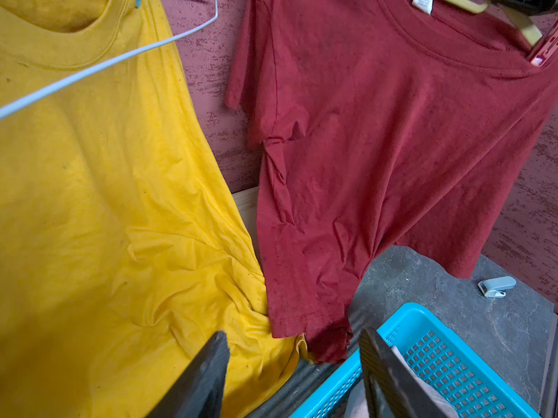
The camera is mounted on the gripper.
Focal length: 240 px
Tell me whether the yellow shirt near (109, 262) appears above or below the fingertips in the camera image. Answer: above
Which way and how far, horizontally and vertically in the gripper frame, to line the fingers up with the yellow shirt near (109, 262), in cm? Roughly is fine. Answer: left 19 / down 7
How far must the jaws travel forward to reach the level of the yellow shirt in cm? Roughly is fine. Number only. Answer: 13
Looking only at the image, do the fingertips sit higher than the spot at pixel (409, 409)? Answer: yes
